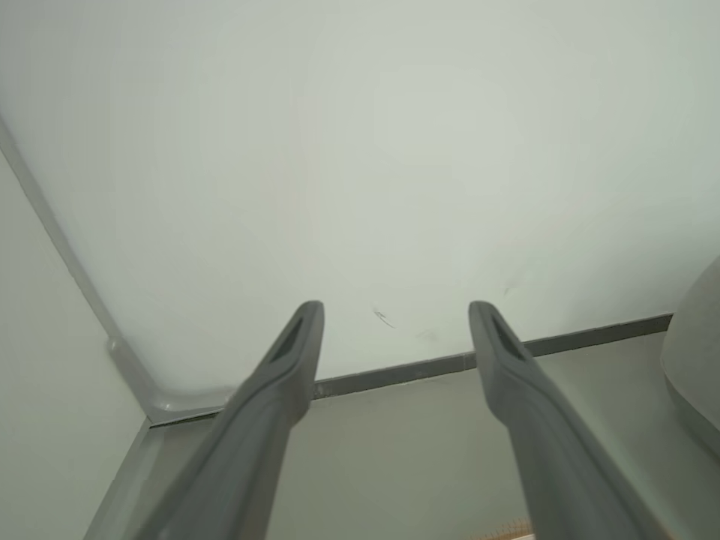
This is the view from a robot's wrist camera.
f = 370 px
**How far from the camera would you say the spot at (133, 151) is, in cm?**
60.9 centimetres.

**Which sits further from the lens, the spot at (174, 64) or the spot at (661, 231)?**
The spot at (661, 231).

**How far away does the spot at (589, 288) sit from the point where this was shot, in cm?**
72.6 centimetres.

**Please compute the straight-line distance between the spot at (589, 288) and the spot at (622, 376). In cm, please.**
20.0 centimetres.

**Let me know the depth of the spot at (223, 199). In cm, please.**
63.9 centimetres.

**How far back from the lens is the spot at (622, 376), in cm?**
69.1 centimetres.

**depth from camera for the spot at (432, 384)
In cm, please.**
78.1 centimetres.

